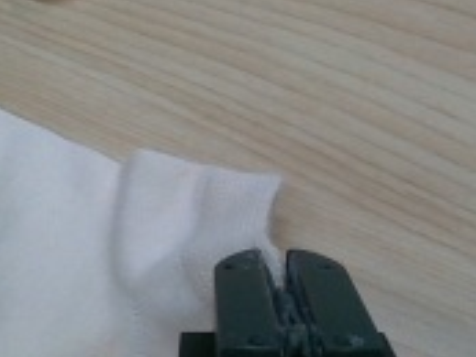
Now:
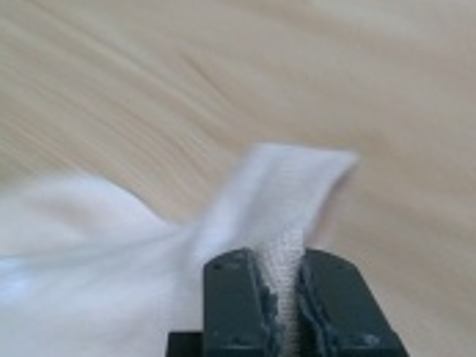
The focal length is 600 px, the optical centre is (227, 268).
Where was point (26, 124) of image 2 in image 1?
out of view
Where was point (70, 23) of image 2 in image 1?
out of view
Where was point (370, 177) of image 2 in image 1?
out of view
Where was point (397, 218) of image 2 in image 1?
out of view
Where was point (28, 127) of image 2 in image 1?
out of view
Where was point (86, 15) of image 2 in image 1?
out of view
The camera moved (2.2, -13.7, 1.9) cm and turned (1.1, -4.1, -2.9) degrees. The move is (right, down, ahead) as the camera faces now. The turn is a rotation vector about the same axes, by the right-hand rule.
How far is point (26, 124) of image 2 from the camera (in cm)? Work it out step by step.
Same point in image 1: out of view, so can't triangulate
Depth by eye ≈ 26.4 cm
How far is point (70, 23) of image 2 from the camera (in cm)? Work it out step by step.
Same point in image 1: out of view, so can't triangulate
Depth by eye ≈ 29.8 cm
